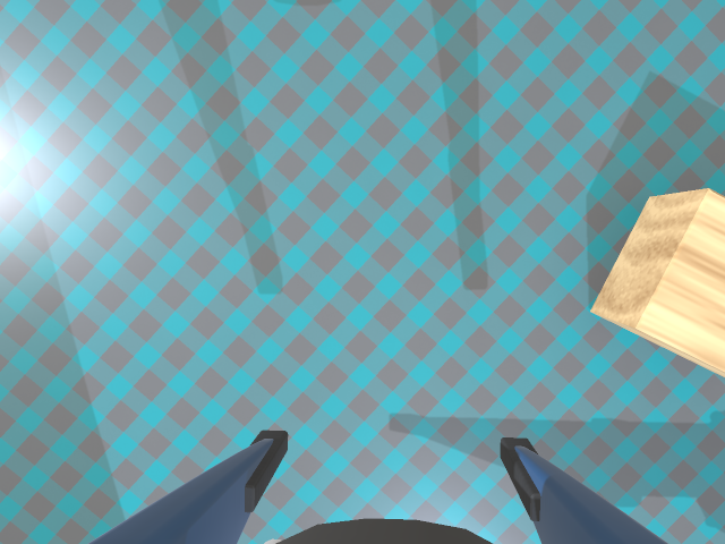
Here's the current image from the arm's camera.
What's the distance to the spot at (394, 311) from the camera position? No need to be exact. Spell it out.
One hundred eighty-seven millimetres.

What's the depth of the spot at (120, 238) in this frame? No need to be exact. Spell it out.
One hundred ninety-one millimetres.

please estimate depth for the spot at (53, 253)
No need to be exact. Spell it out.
One hundred ninety-three millimetres.

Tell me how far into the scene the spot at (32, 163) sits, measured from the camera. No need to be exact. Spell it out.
One hundred ninety millimetres.

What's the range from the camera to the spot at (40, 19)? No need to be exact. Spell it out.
One hundred eighty-five millimetres.

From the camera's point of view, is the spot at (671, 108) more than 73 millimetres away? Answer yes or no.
Yes.

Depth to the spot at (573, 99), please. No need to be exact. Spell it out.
One hundred seventy-six millimetres.

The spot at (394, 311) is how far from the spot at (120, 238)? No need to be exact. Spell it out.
One hundred eighteen millimetres.

